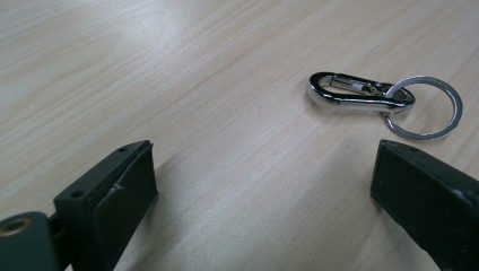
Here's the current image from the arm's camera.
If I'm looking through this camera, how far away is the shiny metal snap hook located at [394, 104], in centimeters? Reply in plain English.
The distance from the camera to the shiny metal snap hook located at [394, 104] is 10.9cm.

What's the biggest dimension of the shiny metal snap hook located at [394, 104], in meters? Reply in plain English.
A ruler laid along the shiny metal snap hook located at [394, 104] would read about 0.046m.

